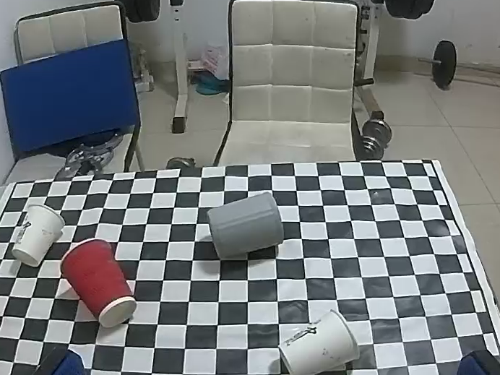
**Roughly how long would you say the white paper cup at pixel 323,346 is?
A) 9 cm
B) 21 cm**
A

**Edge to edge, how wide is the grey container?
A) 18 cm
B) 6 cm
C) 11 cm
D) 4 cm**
C

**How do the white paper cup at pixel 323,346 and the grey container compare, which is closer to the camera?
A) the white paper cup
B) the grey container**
A

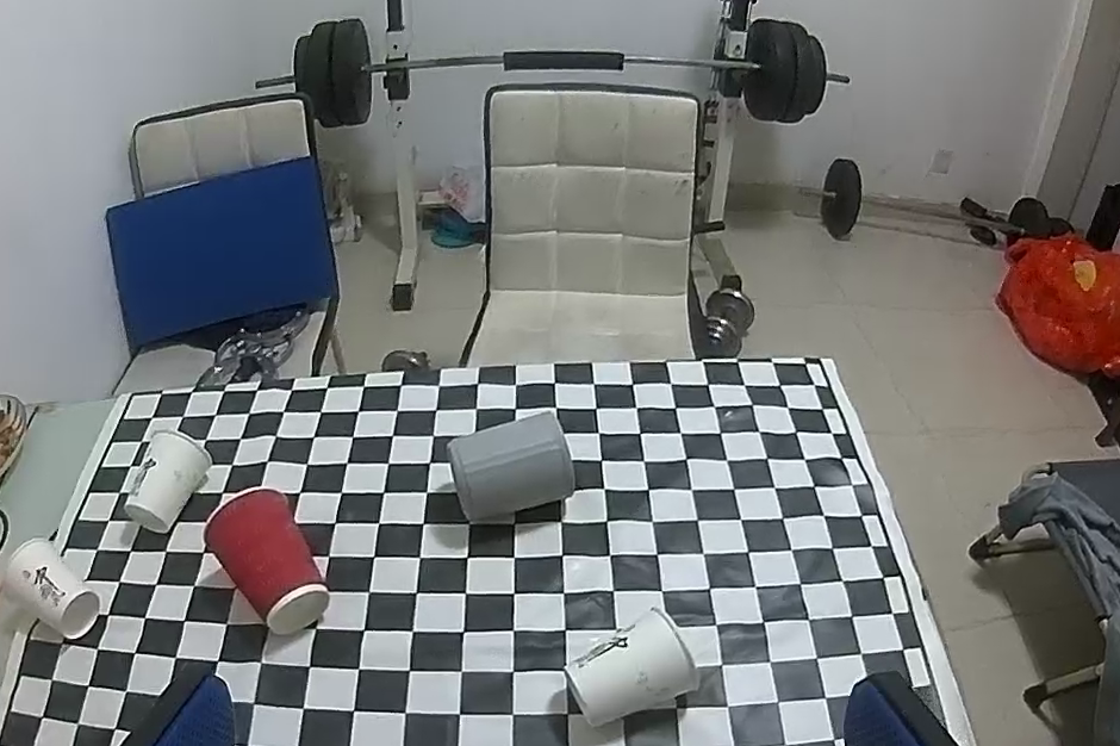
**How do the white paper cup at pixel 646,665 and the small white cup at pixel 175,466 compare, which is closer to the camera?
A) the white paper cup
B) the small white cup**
A

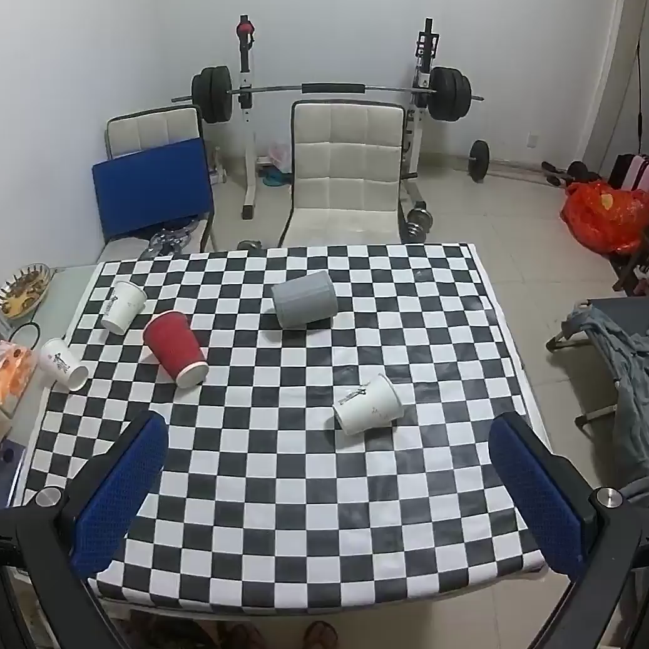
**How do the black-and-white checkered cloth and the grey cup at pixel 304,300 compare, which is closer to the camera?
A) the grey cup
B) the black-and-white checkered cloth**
B

